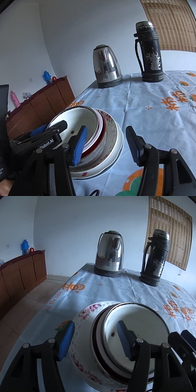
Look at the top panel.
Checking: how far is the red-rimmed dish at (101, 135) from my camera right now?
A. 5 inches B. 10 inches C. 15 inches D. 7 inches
A. 5 inches
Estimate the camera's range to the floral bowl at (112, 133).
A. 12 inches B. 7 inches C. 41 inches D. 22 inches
B. 7 inches
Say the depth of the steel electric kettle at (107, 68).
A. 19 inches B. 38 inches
A. 19 inches
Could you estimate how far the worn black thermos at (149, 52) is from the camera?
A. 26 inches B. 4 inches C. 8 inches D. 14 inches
D. 14 inches
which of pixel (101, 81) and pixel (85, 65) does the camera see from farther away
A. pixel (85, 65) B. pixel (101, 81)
A. pixel (85, 65)
